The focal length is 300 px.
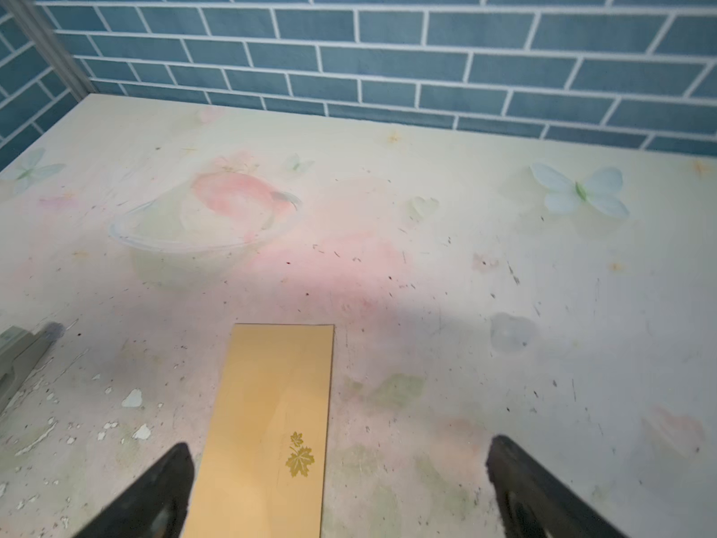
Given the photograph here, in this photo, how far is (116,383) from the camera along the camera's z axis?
0.29 m

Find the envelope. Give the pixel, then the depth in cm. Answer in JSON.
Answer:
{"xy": [272, 419], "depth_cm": 27.0}

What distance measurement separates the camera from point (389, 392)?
0.923 ft

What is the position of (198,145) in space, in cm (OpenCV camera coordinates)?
(-26.9, -19.3, 49.7)

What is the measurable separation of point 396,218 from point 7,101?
75.6cm

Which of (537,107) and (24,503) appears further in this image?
(537,107)

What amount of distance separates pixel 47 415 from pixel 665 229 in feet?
2.25

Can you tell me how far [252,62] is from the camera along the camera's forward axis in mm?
509

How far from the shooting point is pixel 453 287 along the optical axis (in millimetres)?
338

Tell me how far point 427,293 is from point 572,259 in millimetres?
162

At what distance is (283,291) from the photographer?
0.34 metres

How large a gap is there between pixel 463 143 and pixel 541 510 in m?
0.46

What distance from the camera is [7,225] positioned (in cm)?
42.4

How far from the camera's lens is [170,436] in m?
0.27

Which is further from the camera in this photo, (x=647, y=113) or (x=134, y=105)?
(x=134, y=105)

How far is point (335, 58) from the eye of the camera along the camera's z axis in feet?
1.54

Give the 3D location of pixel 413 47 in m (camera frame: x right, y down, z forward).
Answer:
(0.073, -0.280, 0.431)

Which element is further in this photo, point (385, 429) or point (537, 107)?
point (537, 107)
